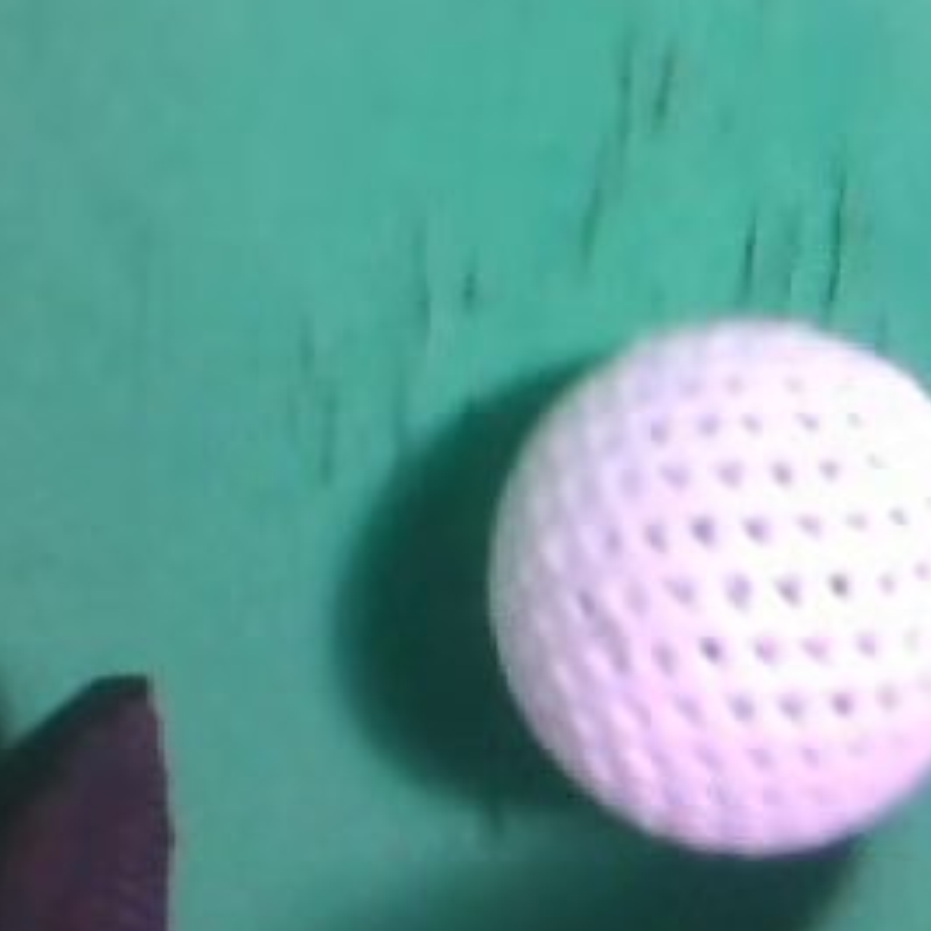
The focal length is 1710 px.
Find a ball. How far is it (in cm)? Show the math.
Pixel: (747, 575)
Opposite edges: (749, 320), (749, 852)
Apparent span = 852 - 320 = 532 px
Physical span ≈ 4.3 cm
Distance = focal length · physical span / apparent span = 1710 · 4.3 / 532 = 13.8 cm
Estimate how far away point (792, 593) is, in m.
0.129
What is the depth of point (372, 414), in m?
0.157
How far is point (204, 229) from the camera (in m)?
0.153
